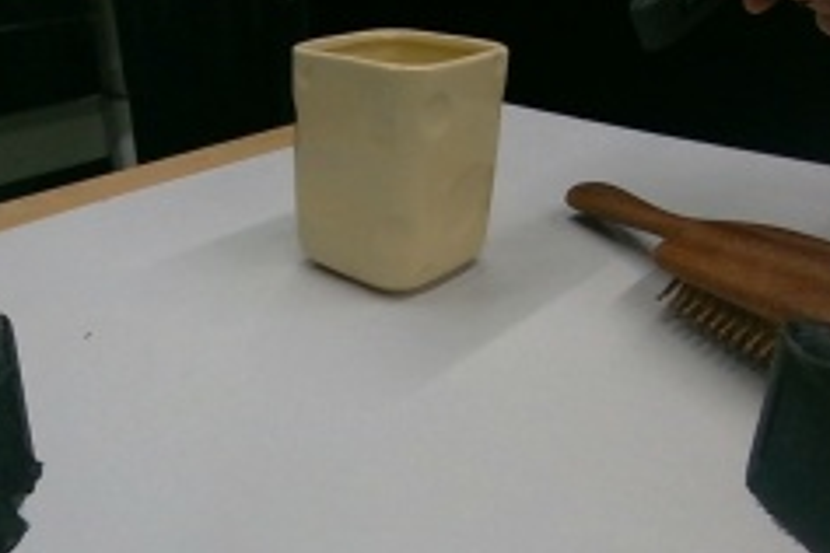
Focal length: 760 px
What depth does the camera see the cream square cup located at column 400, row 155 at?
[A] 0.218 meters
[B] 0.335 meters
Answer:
[B] 0.335 meters
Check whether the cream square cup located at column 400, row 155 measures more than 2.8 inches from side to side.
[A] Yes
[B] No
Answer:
[A] Yes
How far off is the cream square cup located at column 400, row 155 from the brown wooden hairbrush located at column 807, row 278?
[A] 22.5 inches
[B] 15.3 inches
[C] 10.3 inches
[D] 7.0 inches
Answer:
[D] 7.0 inches
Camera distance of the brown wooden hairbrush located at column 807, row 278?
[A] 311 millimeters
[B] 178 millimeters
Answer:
[A] 311 millimeters
